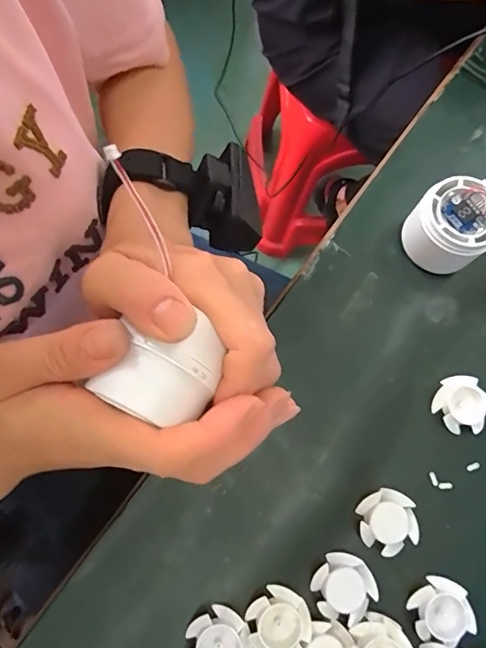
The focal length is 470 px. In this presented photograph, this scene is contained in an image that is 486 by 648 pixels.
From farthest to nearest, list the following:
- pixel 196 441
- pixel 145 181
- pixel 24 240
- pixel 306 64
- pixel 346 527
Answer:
pixel 306 64 → pixel 346 527 → pixel 145 181 → pixel 24 240 → pixel 196 441

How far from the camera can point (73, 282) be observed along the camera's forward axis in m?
0.28

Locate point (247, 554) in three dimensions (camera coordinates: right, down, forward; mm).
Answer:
(3, 155, 314)

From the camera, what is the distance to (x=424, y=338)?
1.179 ft

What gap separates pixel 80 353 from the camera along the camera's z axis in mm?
181

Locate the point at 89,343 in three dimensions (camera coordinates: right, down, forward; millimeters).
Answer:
(-60, 8, 181)

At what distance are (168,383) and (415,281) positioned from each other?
25.4cm

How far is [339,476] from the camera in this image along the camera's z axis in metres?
0.33

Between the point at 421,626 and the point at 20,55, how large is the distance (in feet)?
1.29

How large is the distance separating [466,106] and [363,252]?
170 millimetres

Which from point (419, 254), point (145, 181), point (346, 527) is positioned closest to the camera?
point (145, 181)

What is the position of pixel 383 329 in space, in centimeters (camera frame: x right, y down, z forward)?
(10.8, 0.4, 35.8)

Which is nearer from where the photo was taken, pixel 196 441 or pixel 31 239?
pixel 196 441

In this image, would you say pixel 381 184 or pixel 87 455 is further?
pixel 381 184

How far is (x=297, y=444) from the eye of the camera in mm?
331

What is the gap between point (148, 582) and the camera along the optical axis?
11.97 inches

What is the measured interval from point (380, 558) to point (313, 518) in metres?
0.05

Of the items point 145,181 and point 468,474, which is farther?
point 468,474

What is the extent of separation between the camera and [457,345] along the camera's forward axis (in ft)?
1.19

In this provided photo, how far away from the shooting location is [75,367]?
18.2cm

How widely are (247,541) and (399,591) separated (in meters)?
0.11

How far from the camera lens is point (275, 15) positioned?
0.63 m

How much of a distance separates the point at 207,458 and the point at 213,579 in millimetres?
170
